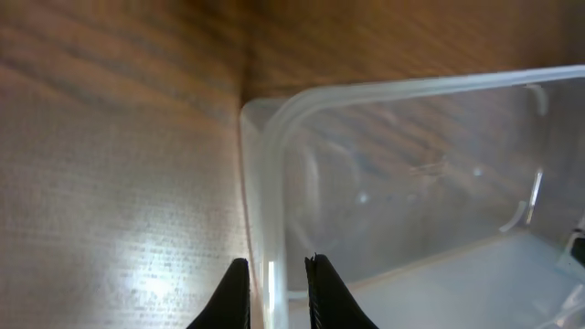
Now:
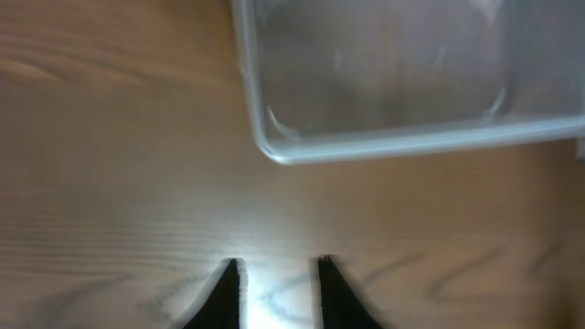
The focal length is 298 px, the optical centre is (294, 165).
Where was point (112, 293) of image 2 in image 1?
out of view
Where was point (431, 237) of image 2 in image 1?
out of view
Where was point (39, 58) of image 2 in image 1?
out of view
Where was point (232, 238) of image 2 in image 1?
out of view
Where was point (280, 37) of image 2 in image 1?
[319, 77]
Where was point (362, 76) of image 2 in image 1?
[401, 156]
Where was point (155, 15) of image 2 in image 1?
out of view
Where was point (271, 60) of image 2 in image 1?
[295, 109]
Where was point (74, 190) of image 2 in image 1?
out of view
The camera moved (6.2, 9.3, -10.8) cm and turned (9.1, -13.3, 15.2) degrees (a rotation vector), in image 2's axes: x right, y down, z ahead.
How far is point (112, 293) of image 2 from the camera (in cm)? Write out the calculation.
In image 1: out of view, so can't triangulate
Estimated depth: about 28.0 cm
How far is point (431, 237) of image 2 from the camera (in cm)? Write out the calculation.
In image 1: out of view, so can't triangulate
Estimated depth: about 33.9 cm
